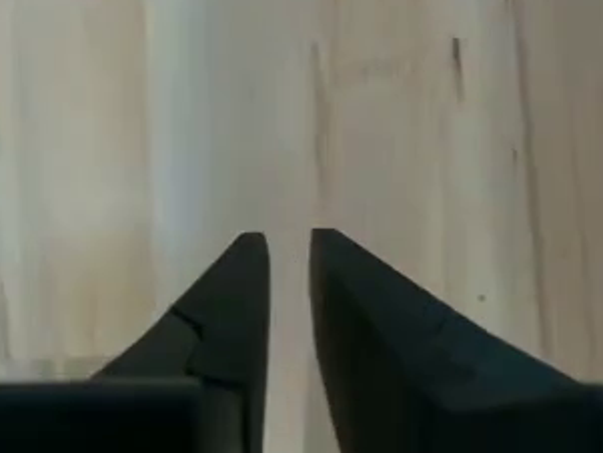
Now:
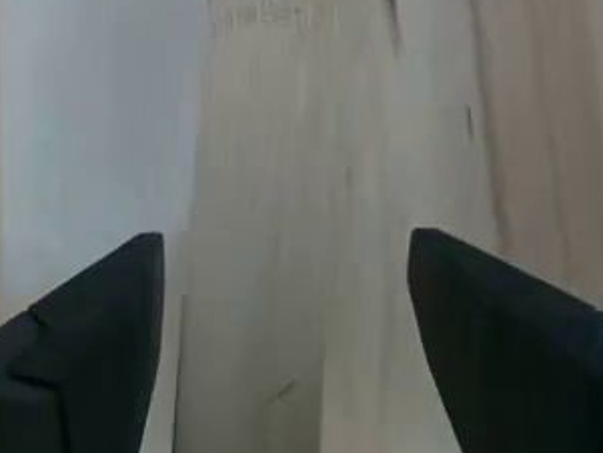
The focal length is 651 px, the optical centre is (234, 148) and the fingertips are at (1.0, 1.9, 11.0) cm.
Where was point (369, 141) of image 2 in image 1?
[437, 171]
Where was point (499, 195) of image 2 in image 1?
[535, 216]
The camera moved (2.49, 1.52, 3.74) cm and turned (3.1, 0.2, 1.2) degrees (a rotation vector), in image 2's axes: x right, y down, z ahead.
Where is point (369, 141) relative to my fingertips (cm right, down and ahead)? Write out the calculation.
In image 1: (437, 171)
Lens distortion: small
With the camera's turn undone = (437, 171) rotated by (-3.1, -0.2, -1.2) degrees = (436, 202)
Parallax in x = 436 - 369 = 67 px
Pixels from centre = 436 - 234 = 202 px
Depth = (focal length × move right - pixels from centre × move ahead) / parallax = (651 × 2.49 - 202 × 3.74) / 67 = (1620.99 - 755.48) / 67 = 865.51 / 67 = 12.9 cm
Right of the camera = (x - centre x) × depth / focal length = (369 - 234) × 12.9 / 651 = 2.7 cm
Down from the camera = (y - centre y) × depth / focal length = (141 - 148) × 12.9 / 651 = -0.1 cm
Offset = (right, down, depth) - fingertips = (2.7, -0.1, 12.9) - (1.0, 1.9, 11.0) = (1.7, -2.0, 1.9) cm
Between the fingers? no
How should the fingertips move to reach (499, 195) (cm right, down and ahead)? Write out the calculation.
In image 1: (535, 216)
Lens distortion: small
With the camera's turn undone = (535, 216) rotated by (-3.1, -0.2, -1.2) degrees = (536, 245)
Parallax in y = 245 - 195 = 50 px
Pixels from centre = 245 - 148 = 97 px
Depth = (focal length × move down - pixels from centre × move ahead) / parallax = (651 × 1.52 - 97 × 3.74) / 50 = (989.52 - 362.78) / 50 = 626.74 / 50 = 12.5 cm
Right of the camera = (x - centre x) × depth / focal length = (499 - 234) × 12.5 / 651 = 5.1 cm
Down from the camera = (y - centre y) × depth / focal length = (195 - 148) × 12.5 / 651 = 0.9 cm
Offset = (right, down, depth) - fingertips = (5.1, 0.9, 12.5) - (1.0, 1.9, 11.0) = (4.1, -1.0, 1.5) cm
Between the fingers? no
